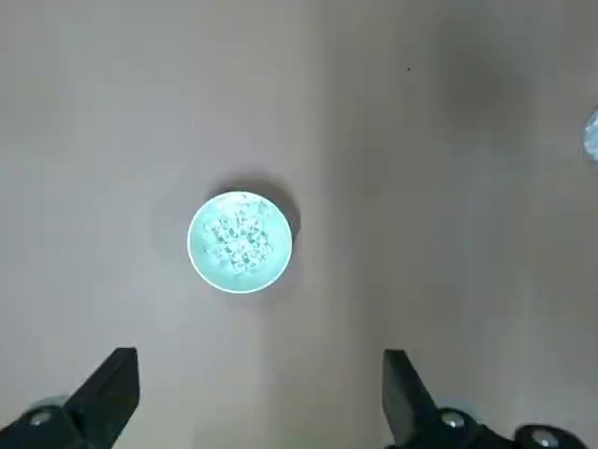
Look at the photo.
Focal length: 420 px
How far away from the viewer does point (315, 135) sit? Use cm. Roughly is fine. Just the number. 57
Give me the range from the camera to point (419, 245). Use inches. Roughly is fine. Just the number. 24
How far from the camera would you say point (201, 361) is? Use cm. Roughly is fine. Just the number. 62
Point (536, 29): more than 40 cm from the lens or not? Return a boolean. true
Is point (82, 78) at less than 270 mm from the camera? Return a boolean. false
